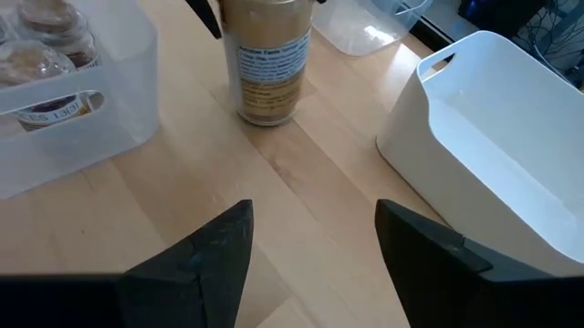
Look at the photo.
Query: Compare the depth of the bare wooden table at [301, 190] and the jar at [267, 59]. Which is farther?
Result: bare wooden table
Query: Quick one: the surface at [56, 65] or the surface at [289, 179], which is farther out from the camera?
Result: surface at [289, 179]
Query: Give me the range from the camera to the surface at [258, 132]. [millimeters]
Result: 256
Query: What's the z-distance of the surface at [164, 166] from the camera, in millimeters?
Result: 221
